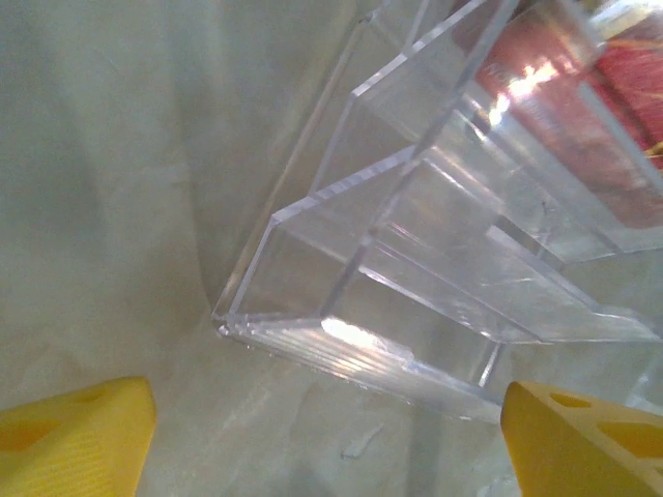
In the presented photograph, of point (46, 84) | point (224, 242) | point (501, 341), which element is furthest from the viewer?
point (501, 341)

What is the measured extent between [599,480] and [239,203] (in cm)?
9.1

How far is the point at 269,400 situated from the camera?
0.12 meters

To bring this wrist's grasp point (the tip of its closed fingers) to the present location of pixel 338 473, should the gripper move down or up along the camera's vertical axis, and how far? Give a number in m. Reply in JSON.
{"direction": "down", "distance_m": 0.038}

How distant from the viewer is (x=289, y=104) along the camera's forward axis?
10.7 cm

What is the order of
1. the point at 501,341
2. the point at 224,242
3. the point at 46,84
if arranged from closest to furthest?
the point at 46,84 < the point at 224,242 < the point at 501,341

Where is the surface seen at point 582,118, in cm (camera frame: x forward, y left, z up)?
(8.8, -5.7, 2.9)

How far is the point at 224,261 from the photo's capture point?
0.11 m

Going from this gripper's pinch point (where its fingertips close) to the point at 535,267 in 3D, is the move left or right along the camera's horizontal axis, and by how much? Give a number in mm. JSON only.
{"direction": "right", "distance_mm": 47}

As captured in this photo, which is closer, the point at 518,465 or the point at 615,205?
the point at 518,465

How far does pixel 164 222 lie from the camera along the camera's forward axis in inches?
3.86

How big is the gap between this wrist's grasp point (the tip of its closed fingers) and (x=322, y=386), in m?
0.03

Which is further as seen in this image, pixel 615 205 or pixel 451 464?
pixel 451 464

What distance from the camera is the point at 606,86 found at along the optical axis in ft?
0.27

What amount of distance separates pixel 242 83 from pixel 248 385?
81 mm

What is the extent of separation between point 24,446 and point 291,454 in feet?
0.24

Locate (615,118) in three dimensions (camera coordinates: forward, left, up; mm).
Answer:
(87, -63, 29)

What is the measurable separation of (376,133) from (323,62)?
0.080 feet

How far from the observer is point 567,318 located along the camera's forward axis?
113 mm

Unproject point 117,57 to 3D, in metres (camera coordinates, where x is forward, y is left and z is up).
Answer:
(0.089, 0.046, 0.043)

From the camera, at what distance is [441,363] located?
0.477 feet

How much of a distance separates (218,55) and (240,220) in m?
0.04

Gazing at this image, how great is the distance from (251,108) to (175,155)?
0.02 meters

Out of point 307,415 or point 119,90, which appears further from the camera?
point 307,415

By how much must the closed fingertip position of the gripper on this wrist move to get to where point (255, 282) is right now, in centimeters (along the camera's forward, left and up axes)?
(1.6, 2.0, 2.6)

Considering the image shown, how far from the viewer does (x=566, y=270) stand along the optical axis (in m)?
0.17

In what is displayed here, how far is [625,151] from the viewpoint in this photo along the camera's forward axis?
0.09 metres
